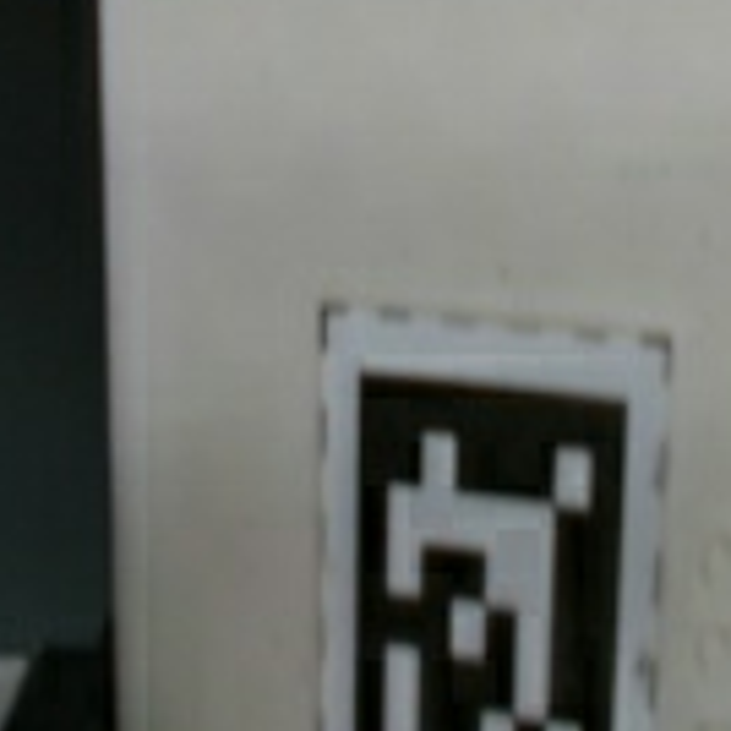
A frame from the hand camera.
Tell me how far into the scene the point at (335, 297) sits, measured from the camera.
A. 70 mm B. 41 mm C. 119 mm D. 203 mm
A
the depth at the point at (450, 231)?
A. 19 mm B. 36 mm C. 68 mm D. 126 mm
C
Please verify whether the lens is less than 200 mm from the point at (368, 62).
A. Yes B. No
A
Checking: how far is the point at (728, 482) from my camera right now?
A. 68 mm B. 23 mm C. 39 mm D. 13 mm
A
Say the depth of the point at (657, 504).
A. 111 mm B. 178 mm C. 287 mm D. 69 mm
D
